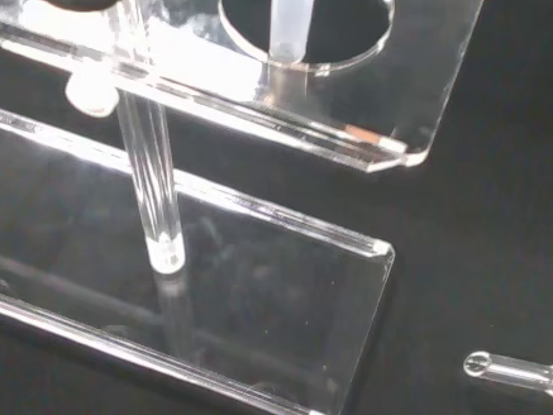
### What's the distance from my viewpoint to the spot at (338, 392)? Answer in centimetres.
34 cm.

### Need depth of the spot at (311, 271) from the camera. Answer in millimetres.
372 mm.

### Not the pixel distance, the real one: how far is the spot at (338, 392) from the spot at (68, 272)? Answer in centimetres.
14 cm.

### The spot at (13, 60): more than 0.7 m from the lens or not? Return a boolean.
False

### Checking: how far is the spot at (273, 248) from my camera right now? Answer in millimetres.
378 mm.

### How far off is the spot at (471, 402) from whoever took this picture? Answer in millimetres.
341 mm.

